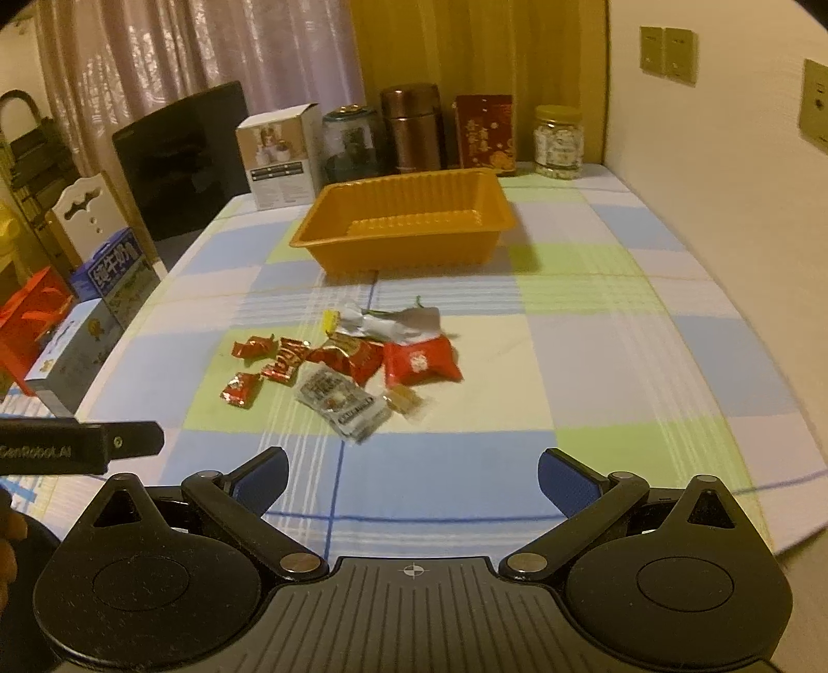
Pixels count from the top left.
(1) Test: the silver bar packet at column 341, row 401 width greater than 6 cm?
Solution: No
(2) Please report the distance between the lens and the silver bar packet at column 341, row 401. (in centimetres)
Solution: 31.5 cm from the camera.
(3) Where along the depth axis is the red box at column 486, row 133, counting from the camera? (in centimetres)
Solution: 60.7 cm.
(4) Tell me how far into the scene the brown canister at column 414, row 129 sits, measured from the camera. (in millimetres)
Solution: Roughly 604 mm from the viewpoint.
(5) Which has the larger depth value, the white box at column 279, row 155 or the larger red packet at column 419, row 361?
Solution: My answer is the white box.
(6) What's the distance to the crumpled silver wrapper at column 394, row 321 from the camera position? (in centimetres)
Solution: Somewhere near 37.1 cm.
